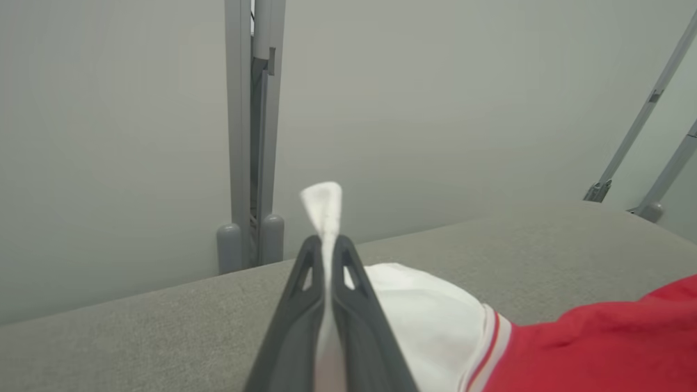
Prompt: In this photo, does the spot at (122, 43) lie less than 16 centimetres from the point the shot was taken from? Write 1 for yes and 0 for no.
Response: 0

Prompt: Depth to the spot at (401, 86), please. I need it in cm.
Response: Depth: 59.9 centimetres.

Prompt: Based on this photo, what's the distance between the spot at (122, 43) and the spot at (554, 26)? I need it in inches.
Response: ~29.4 inches

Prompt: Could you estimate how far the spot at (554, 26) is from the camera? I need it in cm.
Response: Close to 69.4 centimetres.

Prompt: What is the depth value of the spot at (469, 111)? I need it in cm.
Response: Roughly 70.5 centimetres.

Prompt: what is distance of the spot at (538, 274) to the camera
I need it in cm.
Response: Close to 35.2 centimetres.

